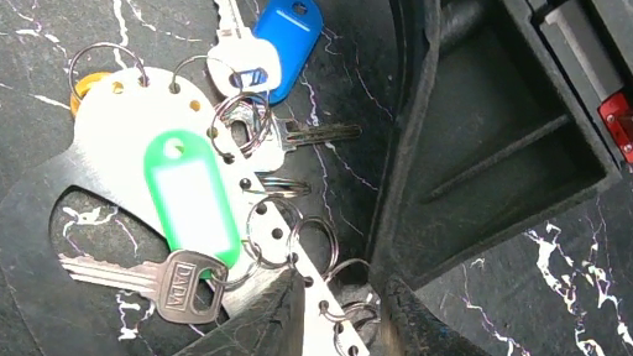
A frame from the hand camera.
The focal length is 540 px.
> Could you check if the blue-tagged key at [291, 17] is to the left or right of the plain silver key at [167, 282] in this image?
Right
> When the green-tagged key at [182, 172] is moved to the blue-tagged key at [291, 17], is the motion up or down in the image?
Up
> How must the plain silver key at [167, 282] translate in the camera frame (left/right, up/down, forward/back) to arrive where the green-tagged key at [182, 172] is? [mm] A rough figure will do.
Right by 5 millimetres; up by 35 millimetres; back by 0 millimetres
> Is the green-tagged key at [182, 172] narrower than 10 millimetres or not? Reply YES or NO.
NO
